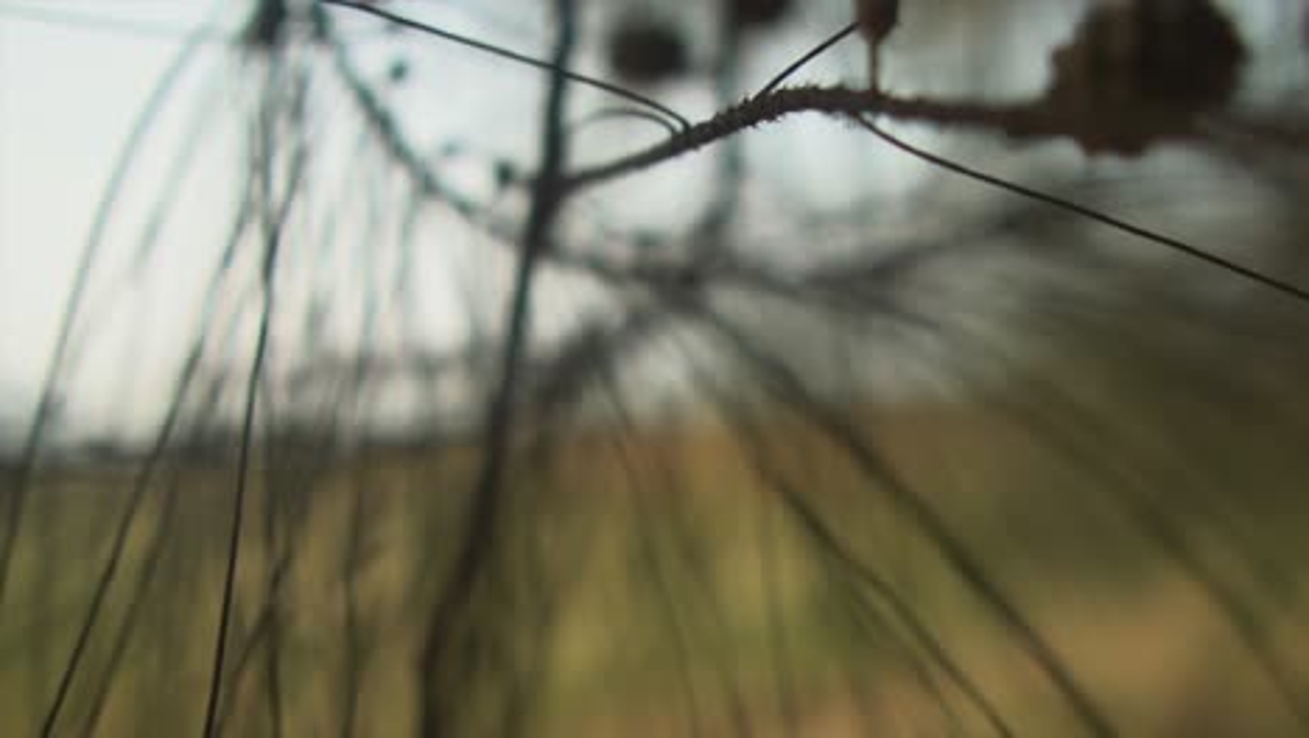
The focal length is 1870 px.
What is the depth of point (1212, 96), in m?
0.247
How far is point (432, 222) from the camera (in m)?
0.273
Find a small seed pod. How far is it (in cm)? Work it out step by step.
Pixel: (647, 51)
Edge pixels: (611, 40), (686, 62)
Apparent size = sqrt((686 - 611)^2 + (62 - 40)^2) = 78 px
Physical size ≈ 1.4 cm
Depth = focal length * physical size / apparent size = 1870 * 1.4 / 78 = 33.6 cm
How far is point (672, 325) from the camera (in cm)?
31.0
